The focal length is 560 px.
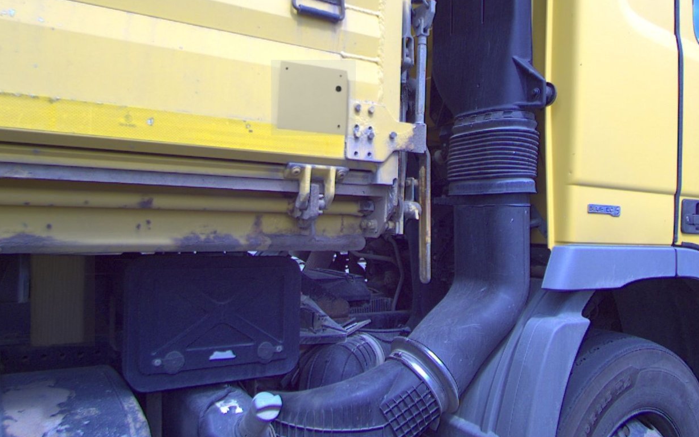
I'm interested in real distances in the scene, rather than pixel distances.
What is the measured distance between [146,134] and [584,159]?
1214mm

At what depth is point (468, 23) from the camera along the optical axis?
1.81 metres

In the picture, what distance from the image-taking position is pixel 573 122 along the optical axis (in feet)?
5.44

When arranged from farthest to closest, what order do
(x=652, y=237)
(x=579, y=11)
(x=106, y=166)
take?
(x=652, y=237), (x=579, y=11), (x=106, y=166)

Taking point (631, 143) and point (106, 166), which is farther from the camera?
point (631, 143)

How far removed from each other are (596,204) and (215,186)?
114 cm

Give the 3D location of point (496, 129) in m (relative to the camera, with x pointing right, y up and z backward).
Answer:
(0.42, 0.25, -1.60)

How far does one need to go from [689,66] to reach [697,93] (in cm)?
11

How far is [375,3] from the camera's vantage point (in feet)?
4.34

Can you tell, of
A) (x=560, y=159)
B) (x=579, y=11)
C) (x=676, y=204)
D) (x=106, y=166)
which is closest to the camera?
(x=106, y=166)

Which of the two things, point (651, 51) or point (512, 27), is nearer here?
point (512, 27)

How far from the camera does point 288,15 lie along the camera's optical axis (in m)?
1.19

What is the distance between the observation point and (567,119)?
5.37ft

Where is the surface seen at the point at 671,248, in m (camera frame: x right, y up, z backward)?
(1.11, -0.10, -1.95)

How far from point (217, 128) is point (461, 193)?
2.49 feet

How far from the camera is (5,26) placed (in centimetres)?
116

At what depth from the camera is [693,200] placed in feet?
6.72

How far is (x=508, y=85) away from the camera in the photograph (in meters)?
1.65

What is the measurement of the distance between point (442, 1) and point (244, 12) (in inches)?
16.1

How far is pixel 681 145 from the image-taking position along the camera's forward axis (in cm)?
200

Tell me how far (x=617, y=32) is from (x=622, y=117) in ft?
1.05

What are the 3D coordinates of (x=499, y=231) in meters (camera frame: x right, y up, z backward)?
(0.44, -0.04, -1.67)

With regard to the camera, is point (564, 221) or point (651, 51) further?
point (651, 51)
